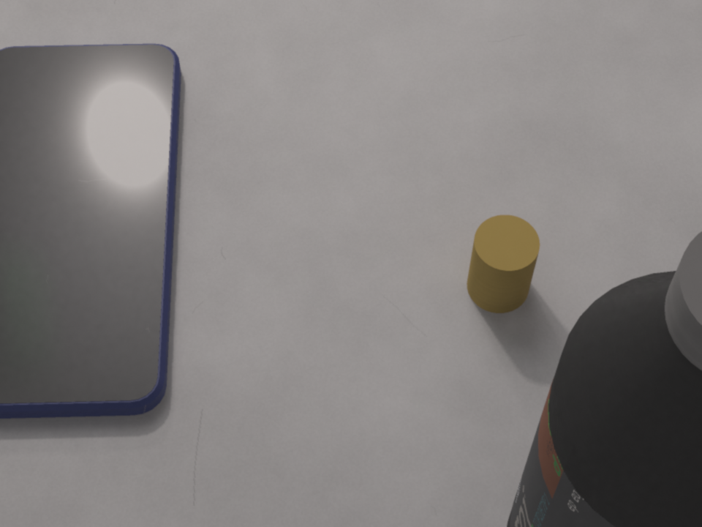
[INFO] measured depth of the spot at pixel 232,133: 45.6 cm
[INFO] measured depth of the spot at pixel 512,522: 36.2 cm
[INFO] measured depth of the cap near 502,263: 39.8 cm
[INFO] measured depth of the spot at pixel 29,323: 40.8 cm
